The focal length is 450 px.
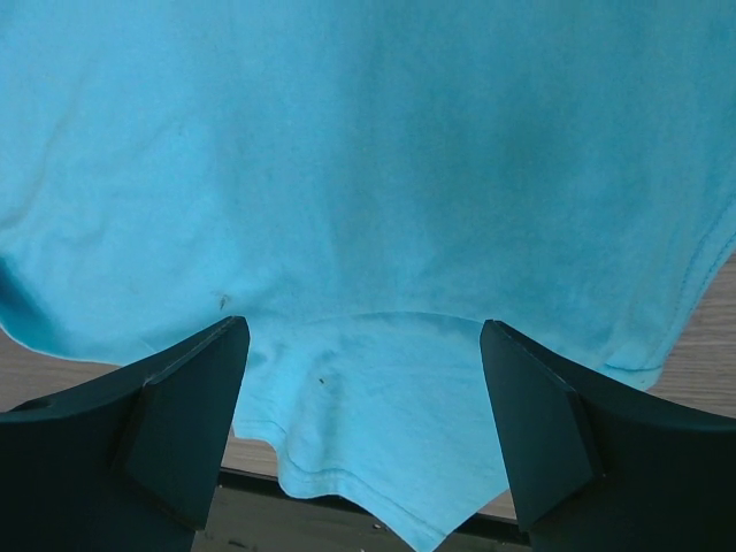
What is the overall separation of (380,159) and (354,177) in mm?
14

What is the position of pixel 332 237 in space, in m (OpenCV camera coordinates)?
(-0.017, -0.018, 0.211)

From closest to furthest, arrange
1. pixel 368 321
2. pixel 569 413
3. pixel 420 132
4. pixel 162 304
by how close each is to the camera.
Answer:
pixel 569 413 → pixel 420 132 → pixel 368 321 → pixel 162 304

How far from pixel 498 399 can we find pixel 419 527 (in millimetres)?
180

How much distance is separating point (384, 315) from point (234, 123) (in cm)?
11.3

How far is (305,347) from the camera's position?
0.802 feet

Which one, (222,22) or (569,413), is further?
(222,22)

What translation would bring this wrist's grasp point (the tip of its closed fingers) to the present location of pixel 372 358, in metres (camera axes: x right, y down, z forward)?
(0.004, 0.025, 0.082)

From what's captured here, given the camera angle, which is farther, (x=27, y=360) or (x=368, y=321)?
(x=27, y=360)

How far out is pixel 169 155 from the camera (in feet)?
0.735

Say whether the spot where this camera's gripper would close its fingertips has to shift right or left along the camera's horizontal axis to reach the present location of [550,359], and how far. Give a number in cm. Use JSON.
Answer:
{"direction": "right", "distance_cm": 4.5}

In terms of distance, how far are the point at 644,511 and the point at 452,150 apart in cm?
13.9

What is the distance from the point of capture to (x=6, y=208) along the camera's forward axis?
284 millimetres

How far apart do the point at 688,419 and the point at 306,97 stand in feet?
0.560

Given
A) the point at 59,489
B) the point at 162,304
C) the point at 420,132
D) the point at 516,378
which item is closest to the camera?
the point at 59,489

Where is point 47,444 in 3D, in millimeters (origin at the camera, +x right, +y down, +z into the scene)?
(-42, 22, 59)

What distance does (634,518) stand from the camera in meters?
0.068

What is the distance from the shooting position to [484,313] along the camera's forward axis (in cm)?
20.0

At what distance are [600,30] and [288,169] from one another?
0.429 ft

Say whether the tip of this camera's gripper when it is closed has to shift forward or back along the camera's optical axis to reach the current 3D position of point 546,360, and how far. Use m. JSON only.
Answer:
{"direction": "back", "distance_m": 0.045}

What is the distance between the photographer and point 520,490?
0.112m

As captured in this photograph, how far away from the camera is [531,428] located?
10.4cm

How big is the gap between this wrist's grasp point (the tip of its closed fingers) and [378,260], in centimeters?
6.3

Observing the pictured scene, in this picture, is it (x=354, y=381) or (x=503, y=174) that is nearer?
(x=503, y=174)

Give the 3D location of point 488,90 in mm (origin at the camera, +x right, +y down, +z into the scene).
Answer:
(43, -67, 163)

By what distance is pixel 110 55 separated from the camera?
0.212 metres

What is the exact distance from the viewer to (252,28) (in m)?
0.183
